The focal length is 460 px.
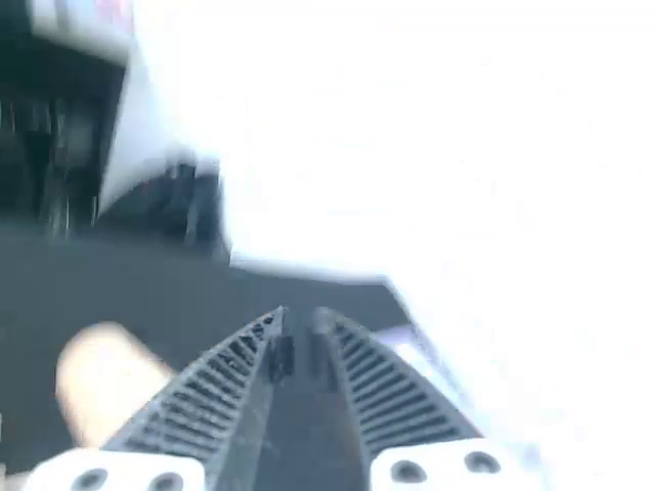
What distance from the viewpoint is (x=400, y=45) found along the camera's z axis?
630mm

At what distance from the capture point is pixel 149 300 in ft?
1.38

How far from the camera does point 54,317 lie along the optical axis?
0.36m

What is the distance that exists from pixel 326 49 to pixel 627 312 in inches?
21.30

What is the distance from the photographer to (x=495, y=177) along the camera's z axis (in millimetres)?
548

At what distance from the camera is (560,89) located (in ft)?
1.63

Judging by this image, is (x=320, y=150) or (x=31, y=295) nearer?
(x=31, y=295)

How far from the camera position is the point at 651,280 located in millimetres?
436

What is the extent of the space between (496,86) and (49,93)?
129.2 centimetres

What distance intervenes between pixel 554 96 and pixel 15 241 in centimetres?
55.1

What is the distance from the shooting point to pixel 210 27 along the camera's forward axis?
960 millimetres

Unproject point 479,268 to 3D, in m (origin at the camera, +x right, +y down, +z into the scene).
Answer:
(0.191, 0.036, 0.565)

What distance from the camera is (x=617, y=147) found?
1.497 ft

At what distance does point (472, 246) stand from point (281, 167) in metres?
0.39

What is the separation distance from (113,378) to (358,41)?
1.878 feet

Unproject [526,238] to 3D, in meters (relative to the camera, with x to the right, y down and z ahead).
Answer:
(0.230, 0.000, 0.525)

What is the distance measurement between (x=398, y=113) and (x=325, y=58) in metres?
0.17

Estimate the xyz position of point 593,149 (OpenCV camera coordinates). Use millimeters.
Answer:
(275, -90, 473)

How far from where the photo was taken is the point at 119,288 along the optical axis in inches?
16.41

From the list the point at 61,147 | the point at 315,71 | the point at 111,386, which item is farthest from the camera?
the point at 61,147

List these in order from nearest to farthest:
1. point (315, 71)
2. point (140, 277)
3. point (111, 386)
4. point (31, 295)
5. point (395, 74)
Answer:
point (111, 386), point (31, 295), point (140, 277), point (395, 74), point (315, 71)

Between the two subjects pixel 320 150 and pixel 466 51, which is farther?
pixel 320 150

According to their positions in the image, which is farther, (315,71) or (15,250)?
(315,71)
